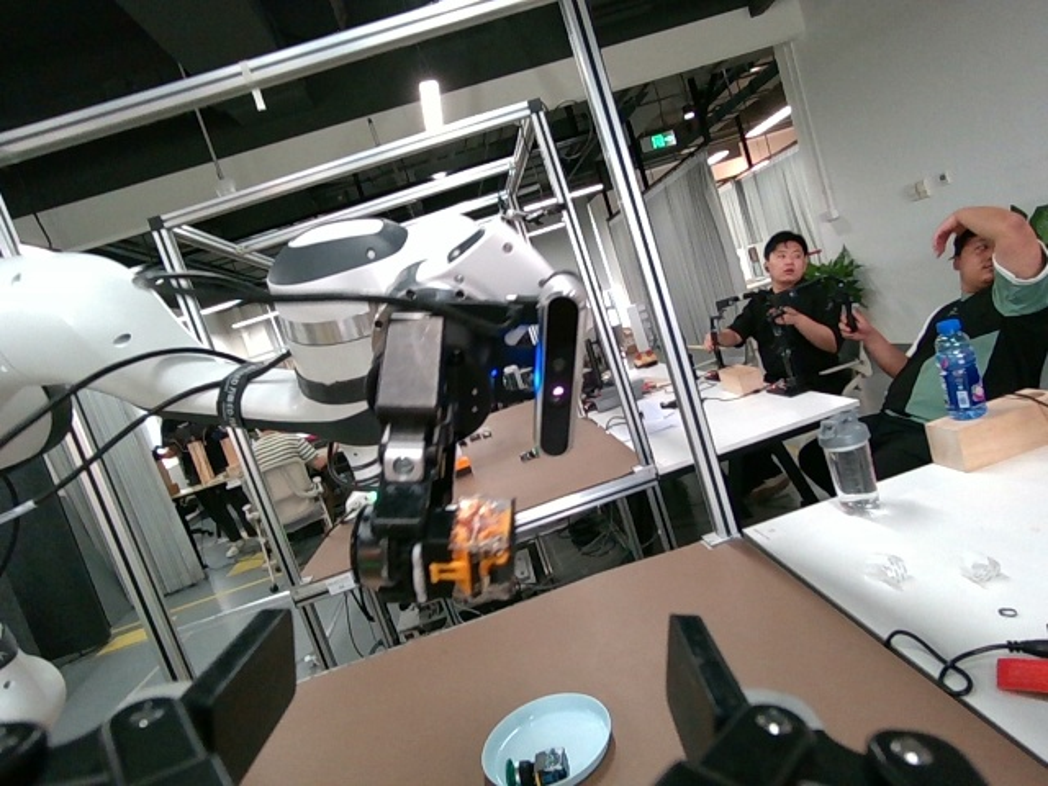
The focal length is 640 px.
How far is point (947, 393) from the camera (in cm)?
133.5
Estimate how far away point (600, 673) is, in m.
1.00
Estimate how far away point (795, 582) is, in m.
1.09
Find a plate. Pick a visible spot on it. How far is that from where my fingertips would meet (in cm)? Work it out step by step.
Where the fingertips would meet: pixel (486, 626), depth ~ 16.4 cm
Plate: pixel (573, 721), depth ~ 88.6 cm
Ahead = object depth - fingertip depth = 88.6 - 16.4 = 72.2 cm
Right of the fingertips ~ 7.6 cm
Down from the fingertips ~ 39.8 cm
Distance = sqrt(ahead**2 + right**2 + down**2) = sqrt(72.2**2 + 7.6**2 + 39.8**2) = 82.8 cm
